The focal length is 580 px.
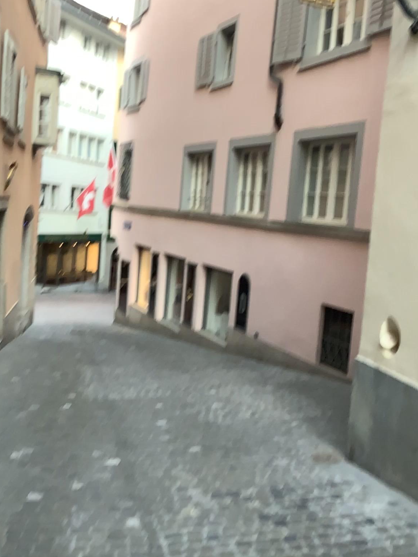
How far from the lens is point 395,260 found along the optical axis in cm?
443

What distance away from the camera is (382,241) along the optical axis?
4612mm

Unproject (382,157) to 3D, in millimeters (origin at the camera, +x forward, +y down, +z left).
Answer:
(4545, -962, -1381)

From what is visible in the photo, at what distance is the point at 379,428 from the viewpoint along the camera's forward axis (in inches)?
177

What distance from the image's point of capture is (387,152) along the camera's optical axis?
4.50 metres

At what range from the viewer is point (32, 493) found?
4.03m

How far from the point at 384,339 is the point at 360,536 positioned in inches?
60.1

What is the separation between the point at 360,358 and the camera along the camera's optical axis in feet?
15.8

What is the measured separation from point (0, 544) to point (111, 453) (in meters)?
1.63

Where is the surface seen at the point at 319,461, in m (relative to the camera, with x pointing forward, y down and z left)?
(4.76, 1.50, -0.91)

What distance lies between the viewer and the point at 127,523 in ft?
12.0

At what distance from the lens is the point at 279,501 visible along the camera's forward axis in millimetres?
3998

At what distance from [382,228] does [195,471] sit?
7.93ft

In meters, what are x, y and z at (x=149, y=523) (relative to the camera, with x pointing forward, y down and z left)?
(3.66, 1.53, 0.37)

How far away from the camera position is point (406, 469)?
163 inches
